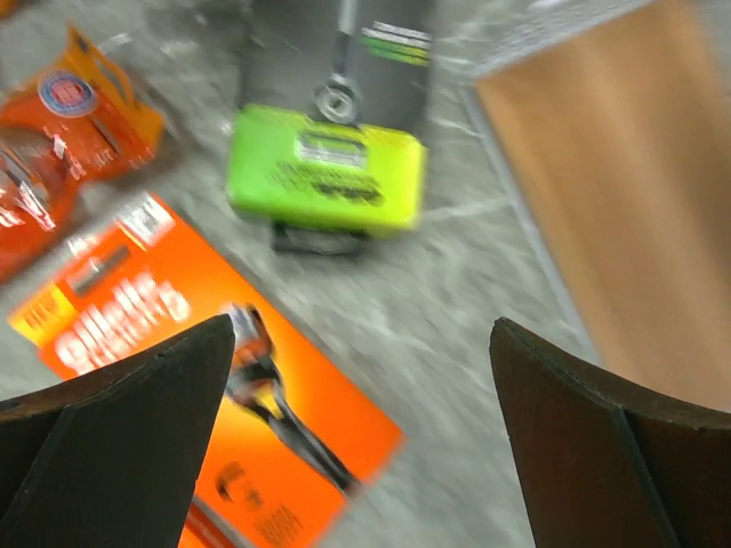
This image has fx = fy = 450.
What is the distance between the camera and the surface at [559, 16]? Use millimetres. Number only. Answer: 319
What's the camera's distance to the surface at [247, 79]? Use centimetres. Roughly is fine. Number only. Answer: 22
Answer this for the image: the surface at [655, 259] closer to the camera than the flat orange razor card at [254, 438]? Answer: no
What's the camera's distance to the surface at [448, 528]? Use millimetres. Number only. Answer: 290
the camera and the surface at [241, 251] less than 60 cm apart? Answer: yes
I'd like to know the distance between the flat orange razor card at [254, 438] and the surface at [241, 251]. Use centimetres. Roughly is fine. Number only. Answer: 11
